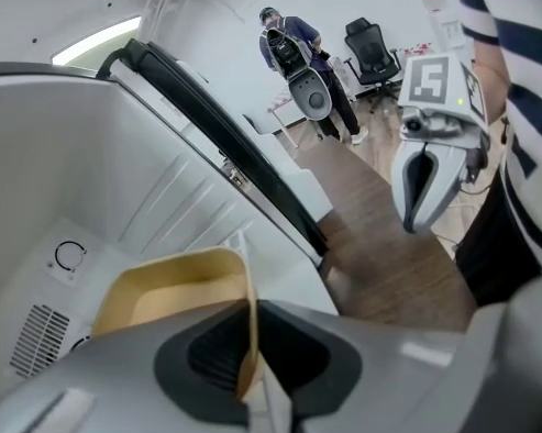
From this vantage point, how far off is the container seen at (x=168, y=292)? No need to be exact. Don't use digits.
one hundred thirty-nine millimetres

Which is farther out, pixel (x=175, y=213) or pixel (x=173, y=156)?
pixel (x=175, y=213)

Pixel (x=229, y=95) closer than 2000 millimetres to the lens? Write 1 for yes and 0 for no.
0

